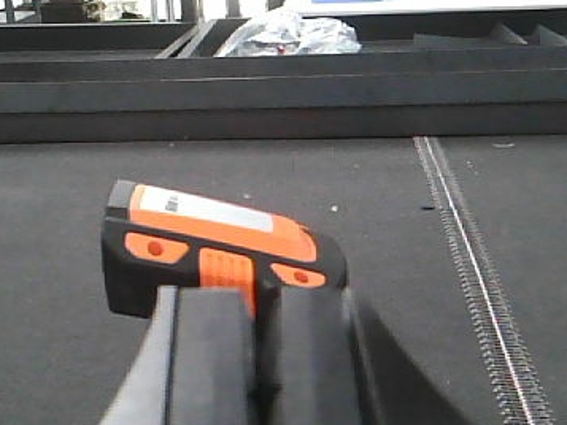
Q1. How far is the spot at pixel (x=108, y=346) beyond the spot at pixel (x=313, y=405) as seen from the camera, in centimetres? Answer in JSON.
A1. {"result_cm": 46.0}

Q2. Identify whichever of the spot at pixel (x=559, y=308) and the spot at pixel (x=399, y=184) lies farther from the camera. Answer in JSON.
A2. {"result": "spot at pixel (x=399, y=184)"}

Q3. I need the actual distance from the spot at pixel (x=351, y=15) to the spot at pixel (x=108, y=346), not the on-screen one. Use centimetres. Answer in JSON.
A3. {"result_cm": 148.9}

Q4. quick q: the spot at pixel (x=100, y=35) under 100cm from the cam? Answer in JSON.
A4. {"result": false}

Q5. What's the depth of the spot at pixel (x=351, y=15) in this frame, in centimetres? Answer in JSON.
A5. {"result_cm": 189.5}

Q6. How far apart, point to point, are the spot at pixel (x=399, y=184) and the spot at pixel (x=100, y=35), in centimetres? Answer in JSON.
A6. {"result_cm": 120.0}

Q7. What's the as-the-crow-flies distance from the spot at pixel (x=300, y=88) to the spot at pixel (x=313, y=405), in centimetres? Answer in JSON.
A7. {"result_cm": 84.2}

